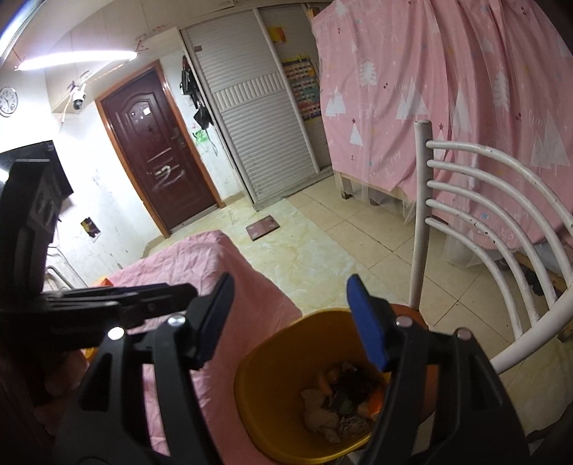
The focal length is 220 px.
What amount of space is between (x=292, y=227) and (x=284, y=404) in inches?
58.02

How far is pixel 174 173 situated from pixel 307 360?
8.456 ft

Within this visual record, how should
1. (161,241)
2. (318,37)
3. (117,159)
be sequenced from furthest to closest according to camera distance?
(161,241) → (117,159) → (318,37)

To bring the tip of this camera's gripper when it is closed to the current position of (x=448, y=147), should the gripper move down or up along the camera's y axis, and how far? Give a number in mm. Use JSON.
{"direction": "up", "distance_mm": 153}

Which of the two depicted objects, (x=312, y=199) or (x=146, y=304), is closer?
(x=146, y=304)

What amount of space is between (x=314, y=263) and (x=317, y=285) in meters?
0.19

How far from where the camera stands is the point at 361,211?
5.296 feet

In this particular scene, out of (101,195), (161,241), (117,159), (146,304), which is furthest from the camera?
(161,241)

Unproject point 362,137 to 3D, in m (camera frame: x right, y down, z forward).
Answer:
(0.450, -0.548, 1.249)

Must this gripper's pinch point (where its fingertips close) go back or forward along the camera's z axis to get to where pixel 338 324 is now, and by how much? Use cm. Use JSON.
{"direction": "forward", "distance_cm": 19.0}

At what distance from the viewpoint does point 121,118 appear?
70.09 inches

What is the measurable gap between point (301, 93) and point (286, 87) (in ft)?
0.61

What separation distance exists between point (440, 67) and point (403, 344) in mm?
1095

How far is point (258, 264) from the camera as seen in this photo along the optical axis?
4.987 ft

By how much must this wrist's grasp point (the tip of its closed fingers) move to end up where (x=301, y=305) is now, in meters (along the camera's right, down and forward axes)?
(0.059, 0.386, 0.983)

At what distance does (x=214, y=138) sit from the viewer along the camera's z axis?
2.28m

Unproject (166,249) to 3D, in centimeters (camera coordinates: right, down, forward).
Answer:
(-24.5, 4.7, 38.7)

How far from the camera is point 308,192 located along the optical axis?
216.4 cm

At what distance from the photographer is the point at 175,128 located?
2.13 meters

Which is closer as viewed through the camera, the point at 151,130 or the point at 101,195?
the point at 101,195

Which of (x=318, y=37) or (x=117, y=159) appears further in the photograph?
(x=117, y=159)

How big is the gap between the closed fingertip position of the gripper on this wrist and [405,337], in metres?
0.08

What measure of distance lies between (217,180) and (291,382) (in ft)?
8.18

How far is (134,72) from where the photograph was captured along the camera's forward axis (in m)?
1.57

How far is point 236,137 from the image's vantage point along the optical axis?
1832mm

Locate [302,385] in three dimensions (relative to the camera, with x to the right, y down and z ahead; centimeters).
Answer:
(2.4, 33.1, 36.8)

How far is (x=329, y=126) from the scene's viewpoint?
1.49 meters
